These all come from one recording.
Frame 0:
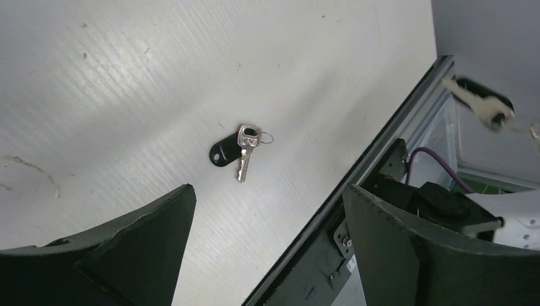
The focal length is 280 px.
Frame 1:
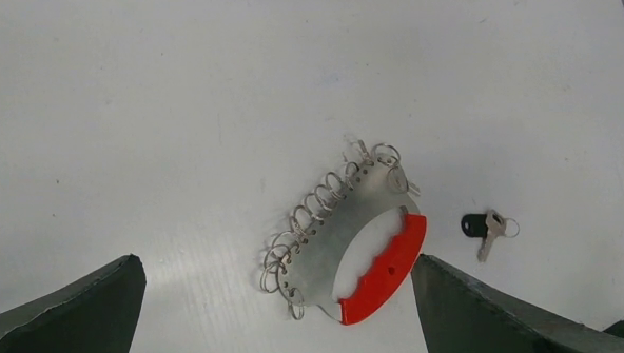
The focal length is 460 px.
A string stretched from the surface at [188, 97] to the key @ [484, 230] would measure 29.0 cm.
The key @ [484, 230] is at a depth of 43.2 cm.
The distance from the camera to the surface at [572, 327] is 9.0 cm.
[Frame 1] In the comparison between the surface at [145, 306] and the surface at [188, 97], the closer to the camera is the surface at [145, 306].
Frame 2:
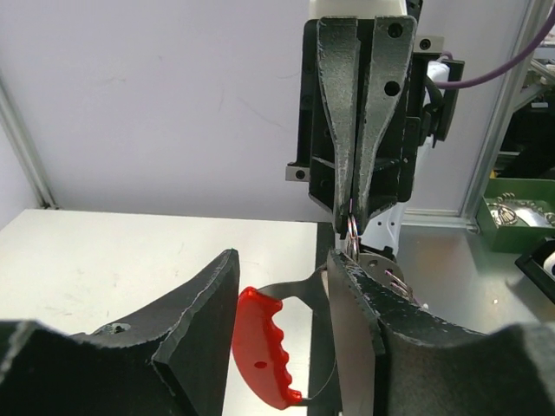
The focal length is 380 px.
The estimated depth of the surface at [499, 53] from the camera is 63.3 cm.
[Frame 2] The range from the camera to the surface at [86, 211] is 88.1 cm.
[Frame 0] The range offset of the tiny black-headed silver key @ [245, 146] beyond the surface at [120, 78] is 7.3 cm.
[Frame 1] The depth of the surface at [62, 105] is 29.0 cm.
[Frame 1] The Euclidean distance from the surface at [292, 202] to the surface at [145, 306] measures 12.9 cm.
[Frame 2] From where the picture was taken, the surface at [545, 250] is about 65.9 cm away.
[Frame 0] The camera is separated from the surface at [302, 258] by 35.0 cm.
